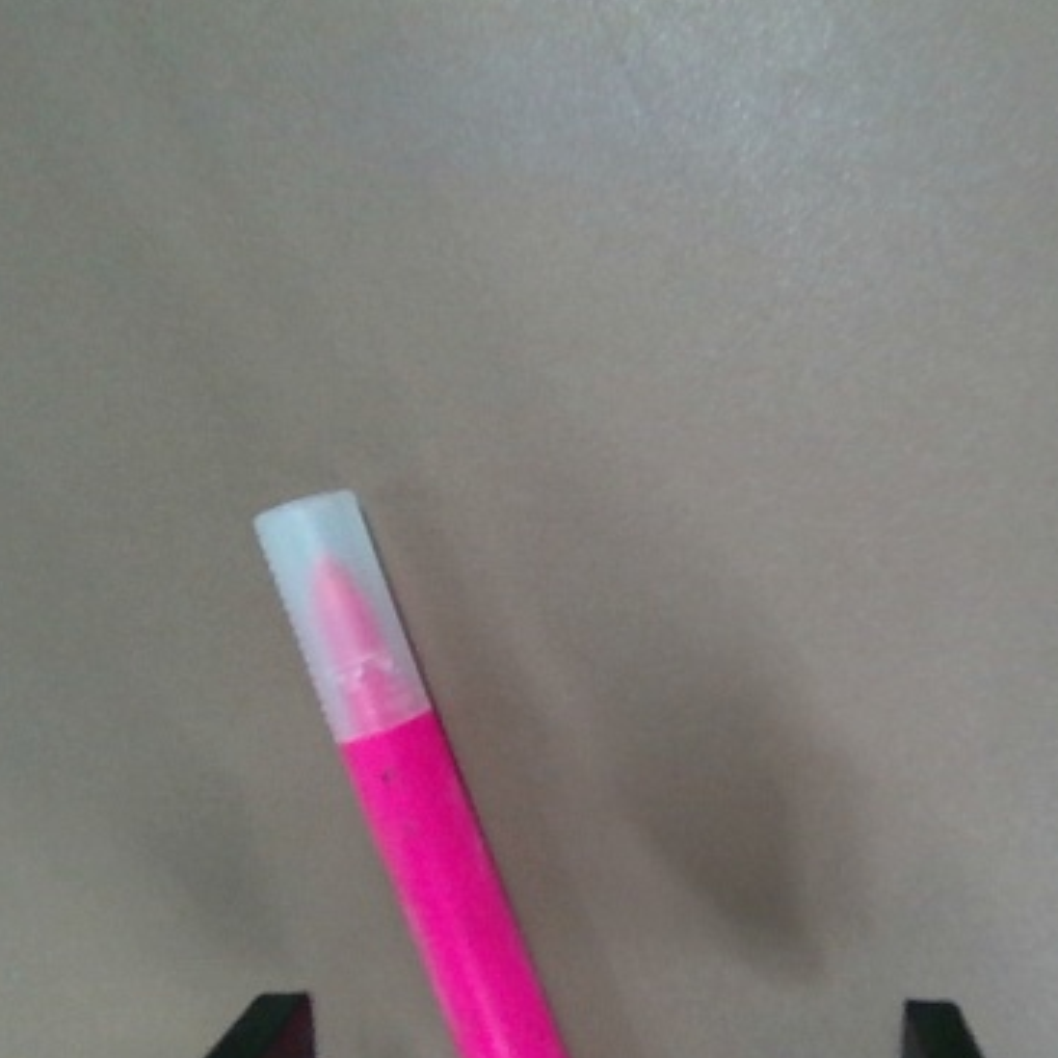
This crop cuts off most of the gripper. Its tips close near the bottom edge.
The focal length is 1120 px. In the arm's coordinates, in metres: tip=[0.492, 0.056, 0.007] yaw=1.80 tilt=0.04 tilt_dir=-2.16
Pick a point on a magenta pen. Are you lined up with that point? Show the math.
Magenta pen: pixel (449, 903)
Spot straight below the gripper: (626, 998)
Error right in the image ≈ -0.025 m
Error up in the image ≈ 0.019 m
Image right, in the arm's axes = (cos(yaw), sin(yaw)) = (cos(1.80), sin(1.80)) = (-0.227, 0.974)
Image up, in the arm's axes = (-sin(yaw), cos(yaw)) = (-0.974, -0.227)
Move = error right × image right + error up × image up = -0.025 × (-0.227, 0.974) + 0.019 × (-0.974, -0.227) = (-0.013, -0.029) m
Target = tip + move = (0.492, 0.056) + (-0.013, -0.029) = (0.479, 0.027) m
Length of the move = √((-0.013)² + (-0.029)²) = 0.032 m
Lined up (within 0.02 m)? 0.032 ≥ 0.02, so no
